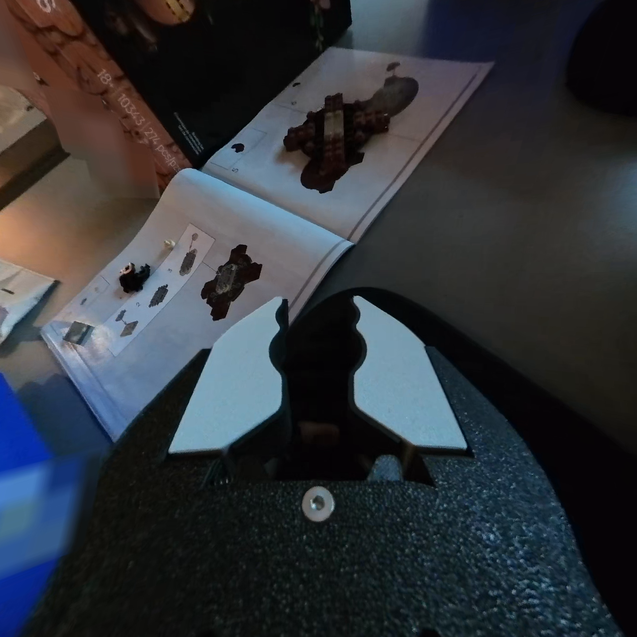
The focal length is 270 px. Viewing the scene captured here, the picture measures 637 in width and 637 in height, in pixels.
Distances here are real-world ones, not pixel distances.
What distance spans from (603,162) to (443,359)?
0.191 metres

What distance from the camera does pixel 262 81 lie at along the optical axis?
0.830 ft

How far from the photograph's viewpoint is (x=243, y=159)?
0.802ft

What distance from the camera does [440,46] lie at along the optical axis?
24.4cm

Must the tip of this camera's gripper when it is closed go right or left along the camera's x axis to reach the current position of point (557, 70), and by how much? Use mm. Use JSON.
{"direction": "right", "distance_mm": 180}

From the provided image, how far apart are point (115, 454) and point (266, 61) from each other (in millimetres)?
325

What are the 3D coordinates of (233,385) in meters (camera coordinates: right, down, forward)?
(-0.025, 0.020, 0.080)

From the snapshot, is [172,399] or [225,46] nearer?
[172,399]

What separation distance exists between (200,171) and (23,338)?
20.7cm

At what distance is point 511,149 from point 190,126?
25.2 centimetres

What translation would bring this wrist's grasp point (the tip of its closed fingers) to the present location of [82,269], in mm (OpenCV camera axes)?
(-211, -35, 94)

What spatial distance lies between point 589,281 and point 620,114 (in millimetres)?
129

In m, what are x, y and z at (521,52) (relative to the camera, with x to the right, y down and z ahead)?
(0.165, -0.216, 0.217)

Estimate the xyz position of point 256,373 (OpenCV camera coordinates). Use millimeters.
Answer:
(-19, 17, 83)

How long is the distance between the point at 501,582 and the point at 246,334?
8.8 centimetres

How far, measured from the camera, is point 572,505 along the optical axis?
0.099 metres

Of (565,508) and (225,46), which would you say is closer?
(565,508)

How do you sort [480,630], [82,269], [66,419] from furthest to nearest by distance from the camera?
1. [82,269]
2. [66,419]
3. [480,630]

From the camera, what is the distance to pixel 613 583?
0.090 meters

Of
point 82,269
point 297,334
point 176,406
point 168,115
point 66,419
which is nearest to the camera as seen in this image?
point 176,406

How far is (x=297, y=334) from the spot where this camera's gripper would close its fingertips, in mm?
24

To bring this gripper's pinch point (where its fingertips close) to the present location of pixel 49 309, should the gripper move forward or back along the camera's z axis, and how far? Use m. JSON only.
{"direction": "forward", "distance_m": 0.083}

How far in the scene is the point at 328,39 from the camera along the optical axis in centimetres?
28.0

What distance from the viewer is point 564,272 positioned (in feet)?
0.481

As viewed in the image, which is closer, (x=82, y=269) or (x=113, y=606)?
(x=113, y=606)

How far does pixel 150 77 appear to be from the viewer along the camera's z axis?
19.4cm

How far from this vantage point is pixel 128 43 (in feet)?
0.584
